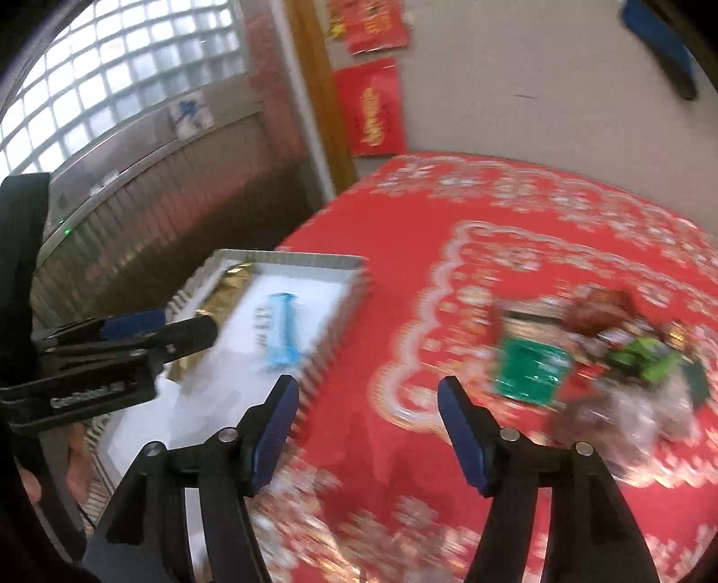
viewer distance to the white corrugated-walled tray at pixel 341,323: 23.2 cm
point 528,211 z distance from camera: 33.4 cm
camera depth of point 301,165: 62.3 cm
distance to point 345,298 minus distance to point 188,466: 17.2 cm
point 194,161 depth estimate: 38.5 cm
